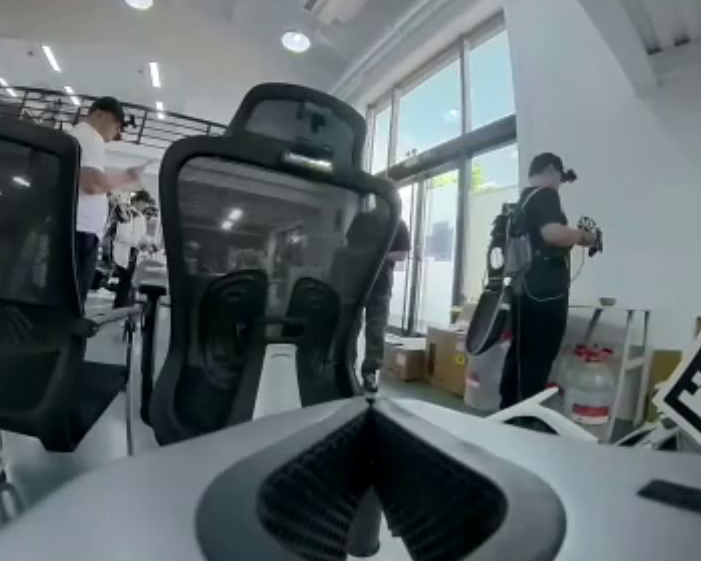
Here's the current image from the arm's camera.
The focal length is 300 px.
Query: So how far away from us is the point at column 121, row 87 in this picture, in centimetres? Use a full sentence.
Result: From where the picture was taken, the point at column 121, row 87 is about 393 centimetres away.
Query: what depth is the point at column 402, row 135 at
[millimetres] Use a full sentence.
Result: The point at column 402, row 135 lies at roughly 4595 millimetres from the camera.
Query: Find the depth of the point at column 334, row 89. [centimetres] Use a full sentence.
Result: The distance from the camera to the point at column 334, row 89 is 518 centimetres.
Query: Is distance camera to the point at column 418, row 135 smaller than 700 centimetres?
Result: yes
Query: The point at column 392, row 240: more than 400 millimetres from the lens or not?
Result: yes
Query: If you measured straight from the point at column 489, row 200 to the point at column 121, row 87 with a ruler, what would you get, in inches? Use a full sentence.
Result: distance from the point at column 489, row 200 to the point at column 121, row 87 is roughly 239 inches
